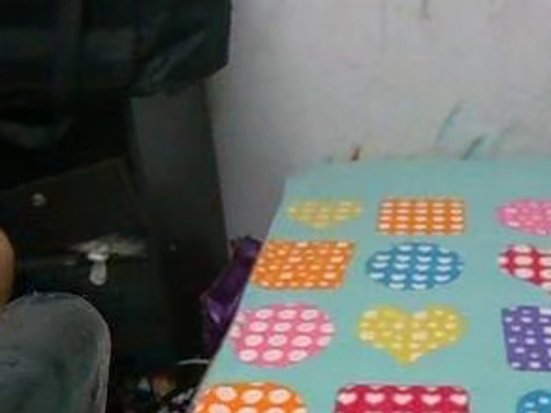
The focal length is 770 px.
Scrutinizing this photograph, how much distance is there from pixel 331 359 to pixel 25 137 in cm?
53.4

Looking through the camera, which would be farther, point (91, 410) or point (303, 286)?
point (303, 286)

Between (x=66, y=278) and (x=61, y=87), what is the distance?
30.4cm

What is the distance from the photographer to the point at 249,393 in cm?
78.3

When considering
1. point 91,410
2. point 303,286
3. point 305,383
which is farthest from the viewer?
point 303,286

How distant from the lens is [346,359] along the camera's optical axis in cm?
82.2

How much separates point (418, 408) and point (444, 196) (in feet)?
1.76

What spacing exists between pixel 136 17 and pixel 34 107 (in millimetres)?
186

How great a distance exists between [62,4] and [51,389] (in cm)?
97.9

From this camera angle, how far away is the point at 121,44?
99.9 cm

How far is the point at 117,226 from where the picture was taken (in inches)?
44.77

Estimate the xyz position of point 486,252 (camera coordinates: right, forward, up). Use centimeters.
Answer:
(28.3, 102.4, -6.3)

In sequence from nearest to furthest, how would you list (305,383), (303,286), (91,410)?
1. (91,410)
2. (305,383)
3. (303,286)

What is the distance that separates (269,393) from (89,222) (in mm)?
472

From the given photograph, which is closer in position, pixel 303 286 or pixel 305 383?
pixel 305 383

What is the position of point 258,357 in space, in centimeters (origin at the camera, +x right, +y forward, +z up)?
(-1.8, 84.0, -16.8)

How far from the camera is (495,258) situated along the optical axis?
39.78 inches

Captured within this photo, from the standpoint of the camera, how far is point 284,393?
0.78 metres

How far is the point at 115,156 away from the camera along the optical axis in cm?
108.4

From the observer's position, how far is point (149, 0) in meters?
1.00

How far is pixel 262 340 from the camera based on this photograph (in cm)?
87.1

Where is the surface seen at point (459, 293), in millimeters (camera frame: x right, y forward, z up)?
(226, 930, -108)

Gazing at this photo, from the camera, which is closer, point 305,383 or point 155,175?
point 305,383
